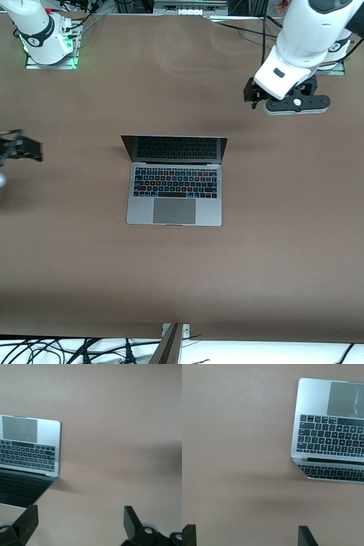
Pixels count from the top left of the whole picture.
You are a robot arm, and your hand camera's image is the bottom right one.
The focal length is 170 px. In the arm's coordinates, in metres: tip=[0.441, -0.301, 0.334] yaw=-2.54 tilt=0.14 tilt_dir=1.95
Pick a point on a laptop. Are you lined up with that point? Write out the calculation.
Laptop: at (344, 432)
Spot straight below the gripper: (258, 458)
Gap right in the picture ≈ 0.234 m
Gap up in the picture ≈ 0.069 m
Picture right, in the arm's axes = (cos(yaw), sin(yaw)) = (cos(-2.54), sin(-2.54)) = (-0.824, -0.566)
Picture up, in the arm's axes = (-sin(yaw), cos(yaw)) = (0.566, -0.824)
Move = gap right × picture right + gap up × picture up = 0.234 × (-0.824, -0.566) + 0.069 × (0.566, -0.824) = (-0.154, -0.189) m
Goal = tip + move = (0.441, -0.301) + (-0.154, -0.189) = (0.287, -0.490) m
Length of the move = √((-0.154)² + (-0.189)²) = 0.244 m
Lined up (within 0.02 m)? 0.244 ≥ 0.02, so no
